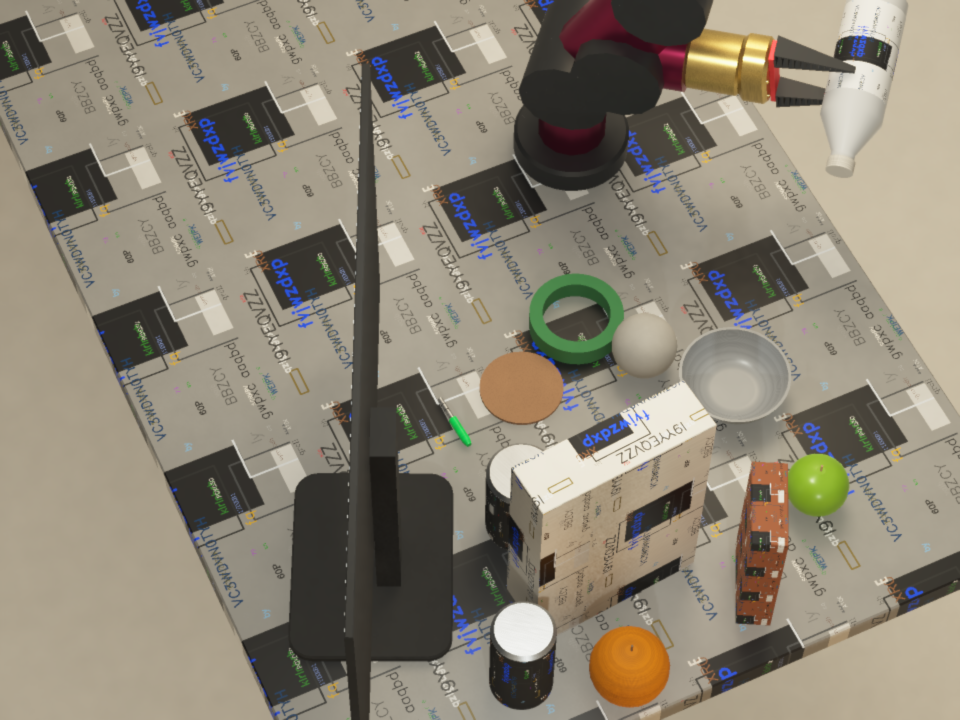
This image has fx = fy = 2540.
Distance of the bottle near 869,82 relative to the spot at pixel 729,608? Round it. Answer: ~58 centimeters
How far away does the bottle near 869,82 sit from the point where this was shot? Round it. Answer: ~271 centimeters
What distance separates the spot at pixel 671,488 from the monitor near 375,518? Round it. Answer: ~30 centimeters
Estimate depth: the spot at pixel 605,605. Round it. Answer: ~265 centimeters
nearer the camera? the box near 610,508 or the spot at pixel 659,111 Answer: The box near 610,508
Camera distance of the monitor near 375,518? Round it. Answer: ~253 centimeters
